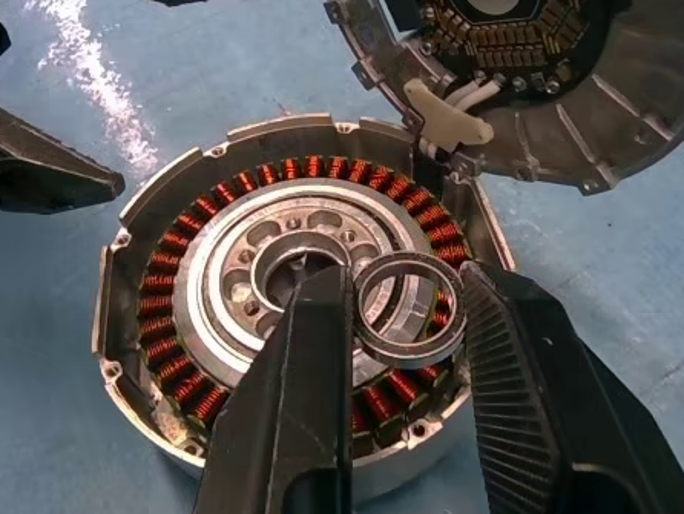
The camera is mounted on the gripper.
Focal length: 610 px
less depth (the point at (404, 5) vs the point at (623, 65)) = point at (623, 65)
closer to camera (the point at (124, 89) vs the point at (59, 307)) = point at (59, 307)
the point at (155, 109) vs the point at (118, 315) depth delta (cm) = 8.1
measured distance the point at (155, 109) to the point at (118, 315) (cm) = 10.8
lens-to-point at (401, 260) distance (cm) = 10.9
